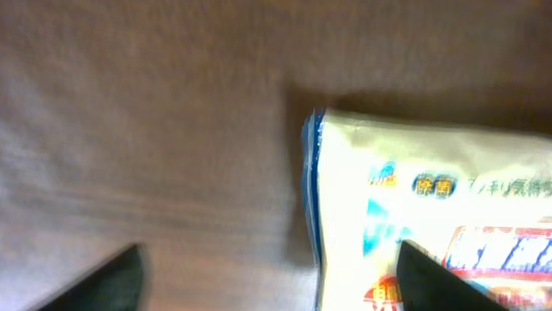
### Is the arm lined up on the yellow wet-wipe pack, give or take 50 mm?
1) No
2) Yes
1

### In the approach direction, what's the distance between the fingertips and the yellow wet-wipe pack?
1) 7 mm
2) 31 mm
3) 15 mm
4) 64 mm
4

